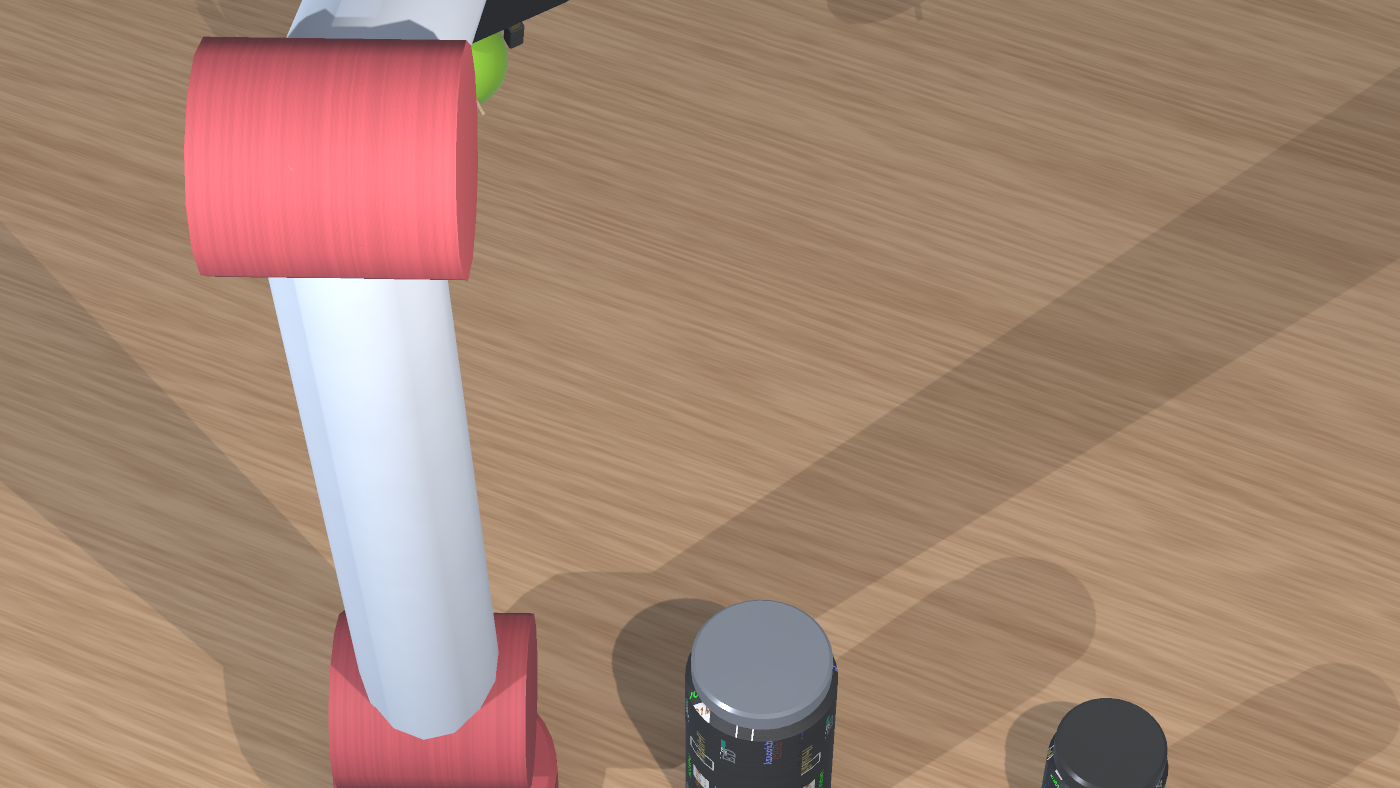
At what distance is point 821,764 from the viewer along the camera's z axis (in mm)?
1688

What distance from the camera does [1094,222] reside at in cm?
204.7

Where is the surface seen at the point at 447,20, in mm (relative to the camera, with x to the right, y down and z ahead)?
(-110, -163, 1285)

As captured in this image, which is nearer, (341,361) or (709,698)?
(341,361)

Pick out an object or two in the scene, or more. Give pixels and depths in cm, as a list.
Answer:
- jar (760, 700): 162.7 cm

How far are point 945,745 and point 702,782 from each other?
6.72 inches

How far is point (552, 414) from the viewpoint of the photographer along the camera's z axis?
194.2 centimetres

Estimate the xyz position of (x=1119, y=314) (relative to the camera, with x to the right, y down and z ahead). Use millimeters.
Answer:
(285, -54, 1995)

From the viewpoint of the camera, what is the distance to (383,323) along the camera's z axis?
50.02 inches

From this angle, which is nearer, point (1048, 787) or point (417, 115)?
point (417, 115)

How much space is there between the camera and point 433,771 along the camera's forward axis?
164.3cm

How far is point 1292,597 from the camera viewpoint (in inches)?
72.88

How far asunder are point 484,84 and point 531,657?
0.341 metres

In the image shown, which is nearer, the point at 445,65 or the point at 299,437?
the point at 445,65

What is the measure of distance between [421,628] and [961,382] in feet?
1.834

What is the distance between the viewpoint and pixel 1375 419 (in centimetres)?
193.9

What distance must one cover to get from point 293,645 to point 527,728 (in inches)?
9.55

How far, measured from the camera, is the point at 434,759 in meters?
1.637
